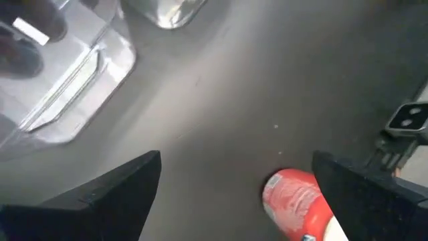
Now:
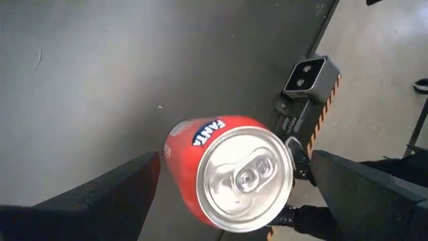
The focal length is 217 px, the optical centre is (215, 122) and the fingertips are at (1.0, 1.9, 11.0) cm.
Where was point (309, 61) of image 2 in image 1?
[419, 104]
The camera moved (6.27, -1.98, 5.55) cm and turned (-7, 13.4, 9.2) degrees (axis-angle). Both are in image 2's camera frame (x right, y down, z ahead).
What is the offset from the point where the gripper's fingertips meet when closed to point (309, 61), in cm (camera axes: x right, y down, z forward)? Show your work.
Same point in image 1: (419, 104)
Lens distortion: small
Corrected for the turn = (419, 104) rotated by (7, -13.4, -9.2) degrees = (337, 58)
Parallax in x = 337 − 309 = 28 px
Pixels from centre = 337 − 215 = 122 px
Depth = (focal length × move right − pixels from centre × move ahead) ÷ parallax = (217 × 6.27 − 122 × 5.55) ÷ 28 = (1360.59 − 677.1) ÷ 28 = 683.49 ÷ 28 = 24.4 cm
Right of the camera = (x − centre x) × depth ÷ focal length = (309 − 215) × 24.4 ÷ 217 = 10.6 cm
Down from the camera = (y − centre y) × depth ÷ focal length = (61 − 122) × 24.4 ÷ 217 = -6.9 cm
Offset = (right, down, depth) − fingertips = (10.6, -6.9, 24.4) − (1.0, 1.9, 11.0) = (9.6, -8.8, 13.4) cm
Would the fingertips close on that exact spot? no
